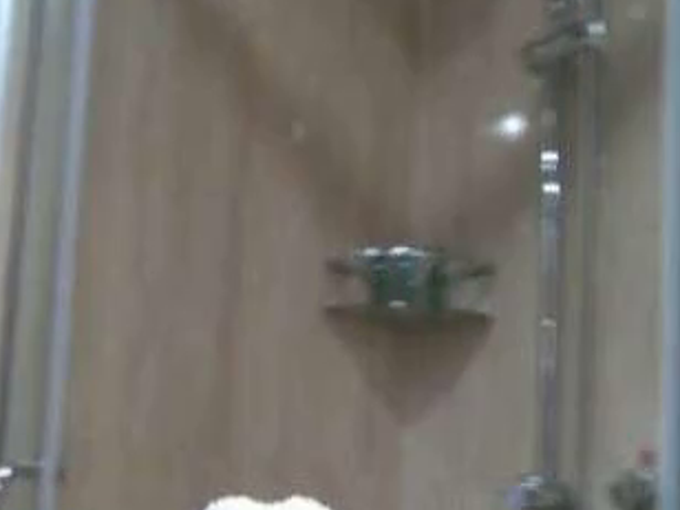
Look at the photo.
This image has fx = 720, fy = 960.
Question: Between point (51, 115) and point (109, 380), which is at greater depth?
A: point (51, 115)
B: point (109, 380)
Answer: B

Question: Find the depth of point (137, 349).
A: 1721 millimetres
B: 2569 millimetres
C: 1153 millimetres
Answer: C

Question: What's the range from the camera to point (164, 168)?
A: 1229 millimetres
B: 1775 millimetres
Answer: A

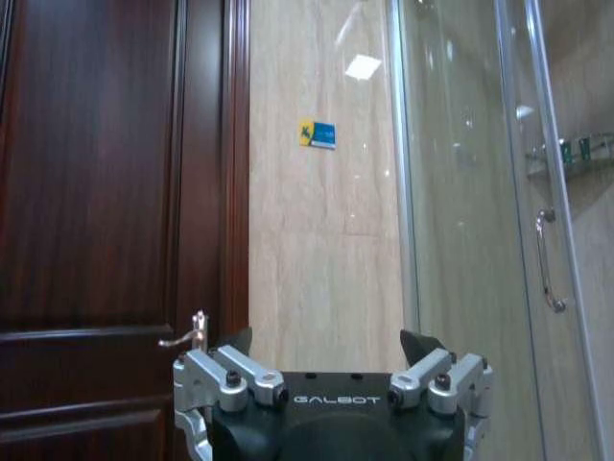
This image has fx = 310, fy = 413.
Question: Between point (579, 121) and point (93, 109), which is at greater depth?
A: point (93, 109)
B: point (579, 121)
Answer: B

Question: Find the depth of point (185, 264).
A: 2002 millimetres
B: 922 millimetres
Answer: B

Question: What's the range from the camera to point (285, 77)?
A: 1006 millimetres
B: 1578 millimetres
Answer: A

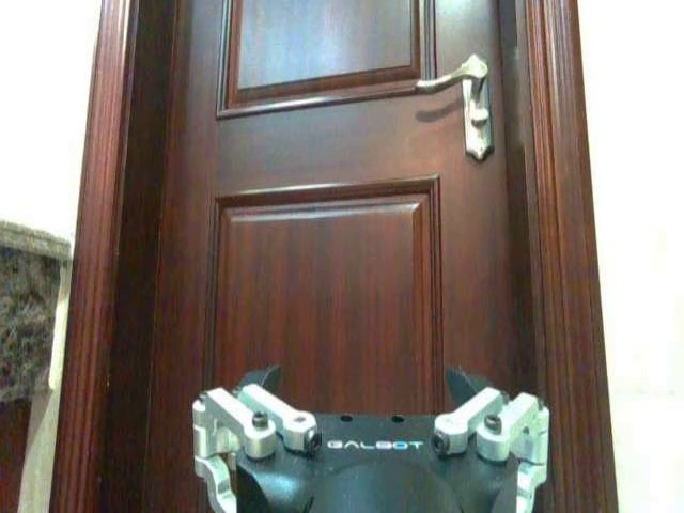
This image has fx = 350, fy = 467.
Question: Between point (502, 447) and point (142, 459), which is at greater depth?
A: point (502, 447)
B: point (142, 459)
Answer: B

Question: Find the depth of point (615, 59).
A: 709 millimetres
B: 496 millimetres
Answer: B

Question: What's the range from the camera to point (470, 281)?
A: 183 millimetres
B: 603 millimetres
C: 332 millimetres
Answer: B

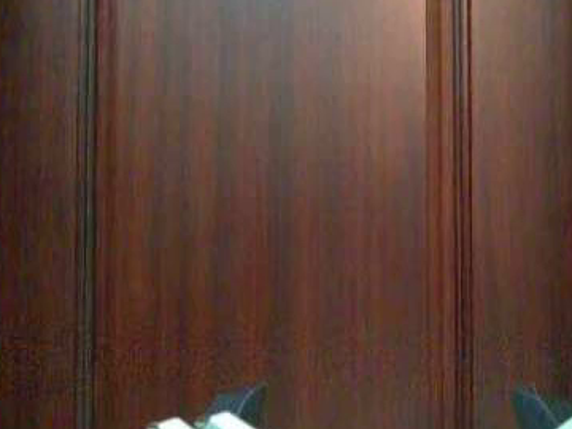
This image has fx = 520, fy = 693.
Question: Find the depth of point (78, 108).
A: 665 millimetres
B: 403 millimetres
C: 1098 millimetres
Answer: A

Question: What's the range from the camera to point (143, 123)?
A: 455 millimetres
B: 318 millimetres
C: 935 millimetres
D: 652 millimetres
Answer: D

